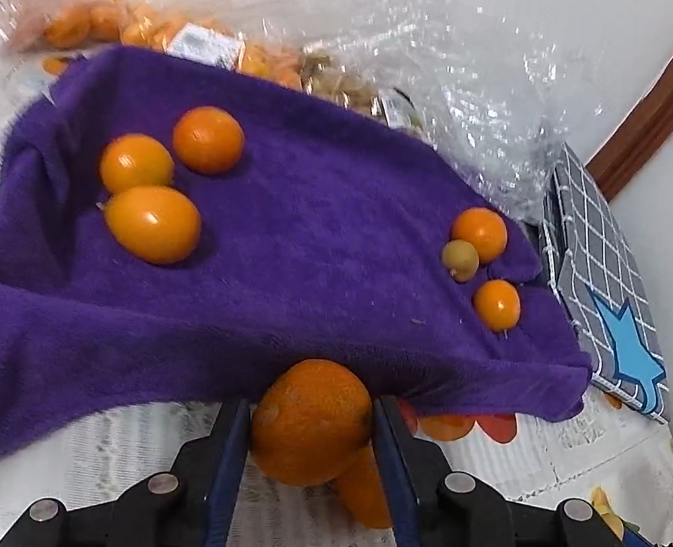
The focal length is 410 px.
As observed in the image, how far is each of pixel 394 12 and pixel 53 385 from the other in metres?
0.40

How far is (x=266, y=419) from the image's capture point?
0.11 metres

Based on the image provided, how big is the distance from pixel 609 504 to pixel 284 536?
26.5 centimetres

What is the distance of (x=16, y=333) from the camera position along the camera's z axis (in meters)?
0.09

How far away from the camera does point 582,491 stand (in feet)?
0.70

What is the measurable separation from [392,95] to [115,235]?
0.27 metres

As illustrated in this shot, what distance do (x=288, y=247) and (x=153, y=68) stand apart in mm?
154

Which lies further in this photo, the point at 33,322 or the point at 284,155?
the point at 284,155

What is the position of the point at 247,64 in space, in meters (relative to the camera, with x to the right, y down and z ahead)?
(-0.069, -0.170, 0.293)

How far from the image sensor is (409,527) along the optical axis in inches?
2.82

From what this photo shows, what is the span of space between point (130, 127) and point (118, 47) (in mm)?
63

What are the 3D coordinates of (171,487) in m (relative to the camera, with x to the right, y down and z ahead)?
(-0.034, 0.044, 0.071)

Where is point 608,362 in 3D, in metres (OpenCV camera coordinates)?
(0.244, 0.073, 0.297)

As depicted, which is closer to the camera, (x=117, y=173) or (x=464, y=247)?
(x=117, y=173)

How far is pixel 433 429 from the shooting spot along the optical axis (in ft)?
0.62

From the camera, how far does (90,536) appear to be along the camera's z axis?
58 millimetres

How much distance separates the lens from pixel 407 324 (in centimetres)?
22.1

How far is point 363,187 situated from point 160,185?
15.8cm

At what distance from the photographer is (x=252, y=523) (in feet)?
0.40

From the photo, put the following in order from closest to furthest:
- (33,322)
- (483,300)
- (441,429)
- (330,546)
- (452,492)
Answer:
(452,492) < (33,322) < (330,546) < (441,429) < (483,300)

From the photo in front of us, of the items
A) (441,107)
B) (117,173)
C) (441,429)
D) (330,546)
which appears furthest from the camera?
(441,107)

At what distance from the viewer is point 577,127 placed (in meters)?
0.56
